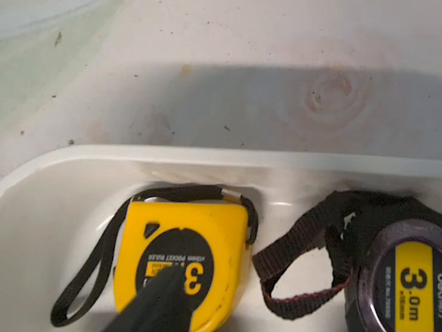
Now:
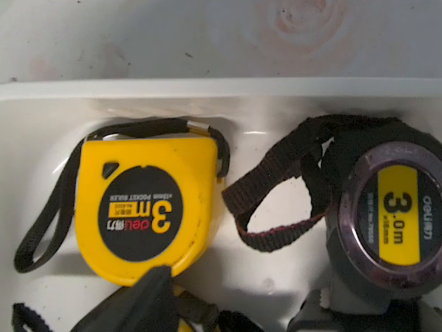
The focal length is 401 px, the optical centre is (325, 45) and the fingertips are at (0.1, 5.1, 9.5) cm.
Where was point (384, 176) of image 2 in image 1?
[401, 252]
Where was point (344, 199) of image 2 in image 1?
[363, 273]
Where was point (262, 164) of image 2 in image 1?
[291, 232]
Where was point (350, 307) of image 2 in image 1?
out of view
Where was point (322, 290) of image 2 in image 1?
out of view
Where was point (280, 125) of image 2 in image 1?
[306, 197]
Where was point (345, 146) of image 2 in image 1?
[365, 221]
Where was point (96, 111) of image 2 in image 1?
[143, 174]
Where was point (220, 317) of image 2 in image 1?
out of view
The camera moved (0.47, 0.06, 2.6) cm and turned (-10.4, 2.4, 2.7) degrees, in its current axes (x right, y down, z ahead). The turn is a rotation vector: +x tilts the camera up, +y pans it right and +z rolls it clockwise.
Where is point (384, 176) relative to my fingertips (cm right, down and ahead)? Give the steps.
Match in image 1: (401, 252)
Lens distortion: small, but non-square pixels can throw off triangulation
Estimated depth: about 15.3 cm
Right of the camera: about 2.2 cm
Down from the camera: about 4.6 cm
Offset = (right, down, depth) - fingertips = (2.2, 4.6, 15.3) - (0.1, 5.1, 9.5) = (2.1, -0.5, 5.8) cm
Between the fingers? no
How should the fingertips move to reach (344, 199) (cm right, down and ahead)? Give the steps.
Match in image 1: (363, 273)
Lens distortion: small, but non-square pixels can throw off triangulation
Estimated depth: about 15.2 cm
Right of the camera: about 0.7 cm
Down from the camera: about 5.4 cm
Offset = (right, down, depth) - fingertips = (0.7, 5.4, 15.2) - (0.1, 5.1, 9.5) = (0.6, 0.3, 5.7) cm
Between the fingers? no
